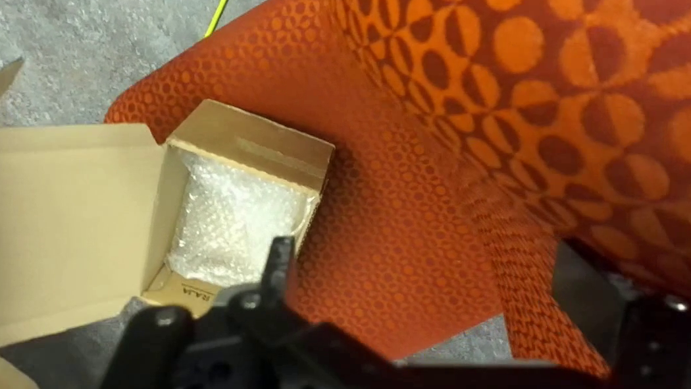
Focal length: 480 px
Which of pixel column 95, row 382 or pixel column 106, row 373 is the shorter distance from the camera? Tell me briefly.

Closer: pixel column 106, row 373

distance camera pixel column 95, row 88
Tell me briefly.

About 107.8 cm.

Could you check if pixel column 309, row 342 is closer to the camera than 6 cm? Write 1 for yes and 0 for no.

0

